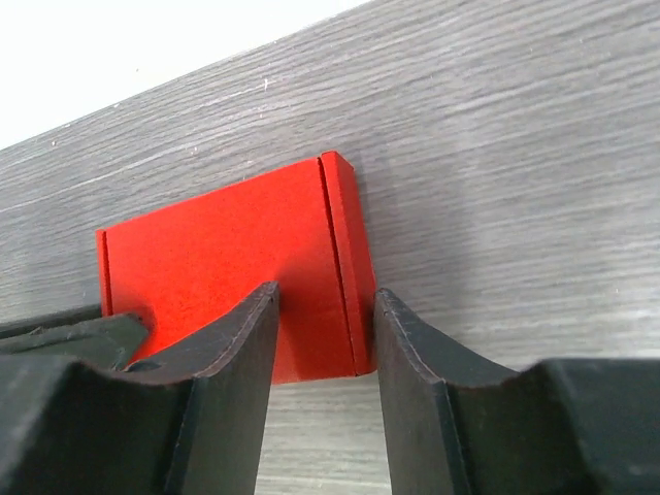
which one closer to camera, the spot at 94,276 or the spot at 639,86?
=> the spot at 639,86
which one closer to camera, the spot at 547,25 or the spot at 200,54?
=> the spot at 547,25
which one closer to camera, the spot at 126,250 or the spot at 337,317?
=> the spot at 337,317
Determine the distance from the spot at 245,282 to the spot at 126,250. I need it in centimetres.
=> around 6.7 cm
